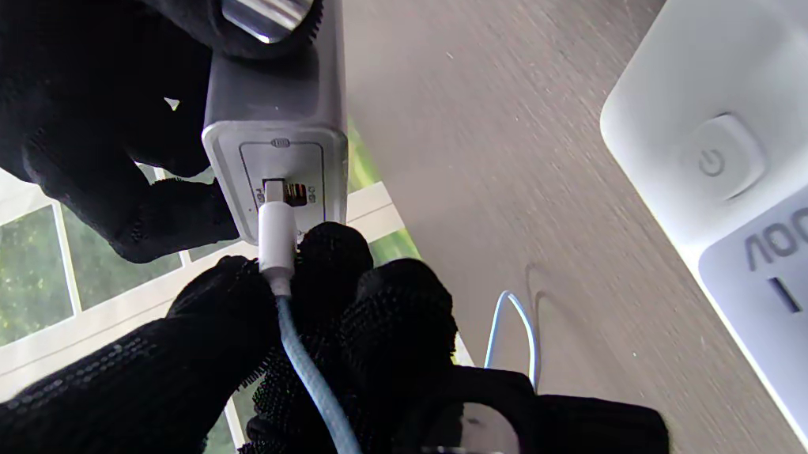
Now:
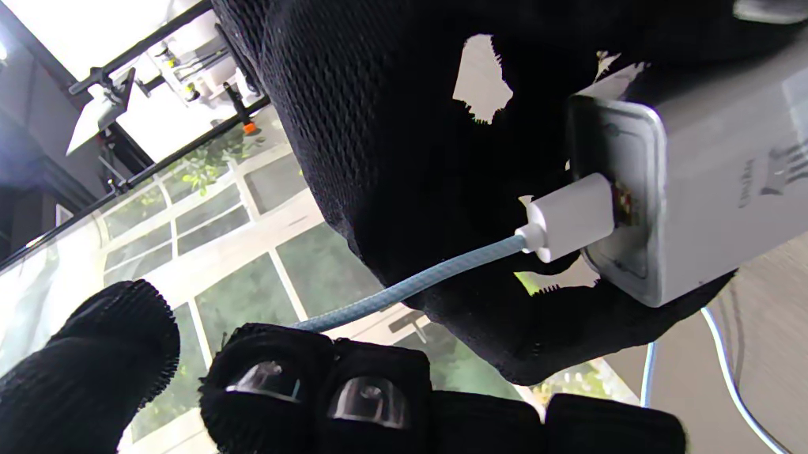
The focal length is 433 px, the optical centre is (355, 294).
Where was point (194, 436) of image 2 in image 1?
[49, 355]
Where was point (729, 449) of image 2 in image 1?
hidden
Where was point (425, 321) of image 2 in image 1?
hidden
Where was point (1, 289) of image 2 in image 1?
out of view
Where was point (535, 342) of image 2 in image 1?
moved
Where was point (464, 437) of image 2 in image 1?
on the gripper
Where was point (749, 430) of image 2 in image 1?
hidden
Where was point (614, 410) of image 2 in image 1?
on the gripper
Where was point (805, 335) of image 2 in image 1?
[578, 369]
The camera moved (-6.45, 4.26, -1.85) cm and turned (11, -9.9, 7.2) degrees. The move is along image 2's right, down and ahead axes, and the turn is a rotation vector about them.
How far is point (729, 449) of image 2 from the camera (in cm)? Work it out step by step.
In image 1: hidden, so can't triangulate
Depth by eye ≈ 32.5 cm
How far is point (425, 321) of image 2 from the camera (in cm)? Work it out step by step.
In image 1: hidden, so can't triangulate
Depth by eye ≈ 59.8 cm
